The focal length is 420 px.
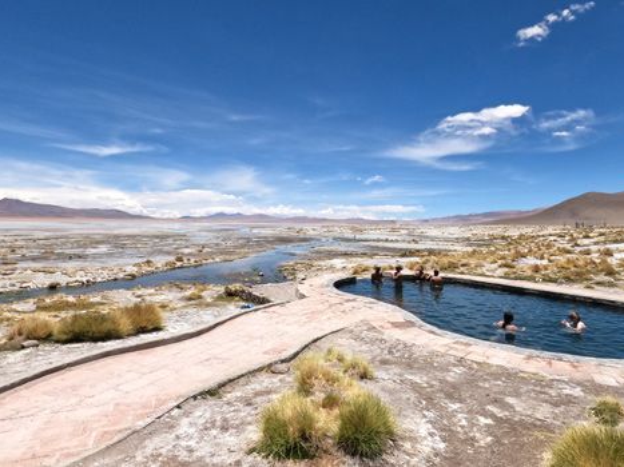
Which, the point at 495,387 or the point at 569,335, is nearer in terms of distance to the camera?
the point at 495,387

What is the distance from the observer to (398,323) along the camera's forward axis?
1159 centimetres

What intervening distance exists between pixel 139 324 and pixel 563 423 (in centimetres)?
1015

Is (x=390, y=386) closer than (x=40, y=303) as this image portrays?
Yes

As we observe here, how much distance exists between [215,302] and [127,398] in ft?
30.1

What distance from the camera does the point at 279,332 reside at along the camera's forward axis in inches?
425

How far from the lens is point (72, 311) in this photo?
15432 mm

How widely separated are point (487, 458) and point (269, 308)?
29.1ft

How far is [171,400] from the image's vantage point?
22.2ft

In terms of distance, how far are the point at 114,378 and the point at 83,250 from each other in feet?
164

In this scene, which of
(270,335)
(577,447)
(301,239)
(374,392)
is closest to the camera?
(577,447)

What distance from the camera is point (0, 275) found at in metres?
28.1

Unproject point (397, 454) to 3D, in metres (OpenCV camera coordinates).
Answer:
(1.07, 2.76, 5.22)

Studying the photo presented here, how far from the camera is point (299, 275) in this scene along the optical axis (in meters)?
26.2

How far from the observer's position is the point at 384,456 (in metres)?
5.13

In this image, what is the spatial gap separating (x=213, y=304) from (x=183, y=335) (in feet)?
17.3

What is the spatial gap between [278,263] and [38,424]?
30757mm

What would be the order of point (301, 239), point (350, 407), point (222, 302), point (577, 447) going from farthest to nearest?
point (301, 239) → point (222, 302) → point (350, 407) → point (577, 447)

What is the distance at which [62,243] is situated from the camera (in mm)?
64495

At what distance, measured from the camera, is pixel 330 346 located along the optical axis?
979 cm

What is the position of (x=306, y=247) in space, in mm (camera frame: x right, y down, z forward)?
(-644, 1937, 57428)

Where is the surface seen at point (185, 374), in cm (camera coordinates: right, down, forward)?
(-237, 265, 806)

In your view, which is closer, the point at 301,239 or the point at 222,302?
the point at 222,302
